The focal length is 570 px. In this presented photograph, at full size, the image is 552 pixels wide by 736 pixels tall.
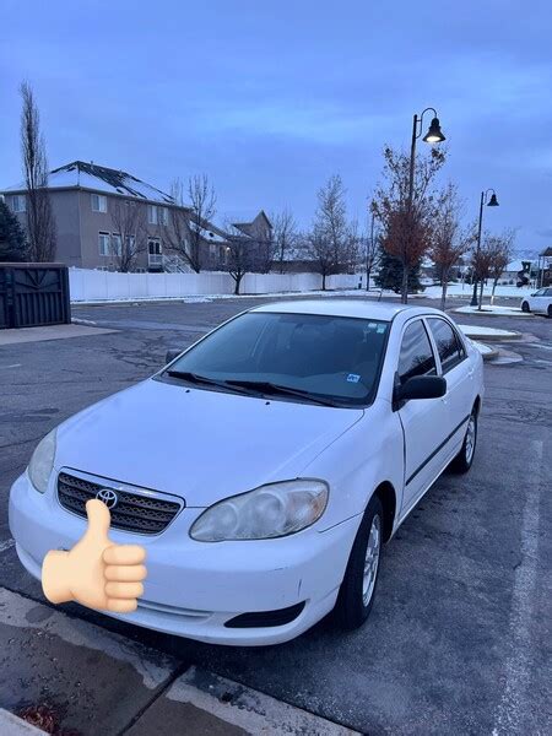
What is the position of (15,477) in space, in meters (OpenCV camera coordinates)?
(-2.17, 0.91, 4.72)

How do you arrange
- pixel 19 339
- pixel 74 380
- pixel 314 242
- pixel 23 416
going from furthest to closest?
1. pixel 314 242
2. pixel 19 339
3. pixel 74 380
4. pixel 23 416

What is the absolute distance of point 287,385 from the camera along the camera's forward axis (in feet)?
11.0

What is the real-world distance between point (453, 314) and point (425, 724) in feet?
88.2

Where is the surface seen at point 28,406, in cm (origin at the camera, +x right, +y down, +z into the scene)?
(-318, 50, 731)

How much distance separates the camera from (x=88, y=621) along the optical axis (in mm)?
2818

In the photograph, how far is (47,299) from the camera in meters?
17.0

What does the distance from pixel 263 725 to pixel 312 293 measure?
48673 mm

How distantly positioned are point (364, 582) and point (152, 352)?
10528 millimetres

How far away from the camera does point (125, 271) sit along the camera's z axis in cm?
4012

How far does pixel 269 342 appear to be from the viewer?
393 cm

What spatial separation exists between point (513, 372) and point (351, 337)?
29.2ft

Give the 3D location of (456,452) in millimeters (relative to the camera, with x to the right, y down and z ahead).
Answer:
(1510, 701, 4738)

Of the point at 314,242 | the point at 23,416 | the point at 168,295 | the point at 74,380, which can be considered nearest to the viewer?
the point at 23,416

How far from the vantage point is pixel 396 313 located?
399 centimetres

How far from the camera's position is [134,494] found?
7.74 ft

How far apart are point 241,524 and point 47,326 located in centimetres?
1606

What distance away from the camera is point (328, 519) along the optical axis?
2.41m

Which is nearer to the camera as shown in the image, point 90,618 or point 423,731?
point 423,731

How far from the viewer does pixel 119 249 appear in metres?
43.8

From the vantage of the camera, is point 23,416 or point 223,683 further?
point 23,416

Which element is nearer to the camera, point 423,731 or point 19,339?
point 423,731

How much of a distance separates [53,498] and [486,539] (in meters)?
2.89
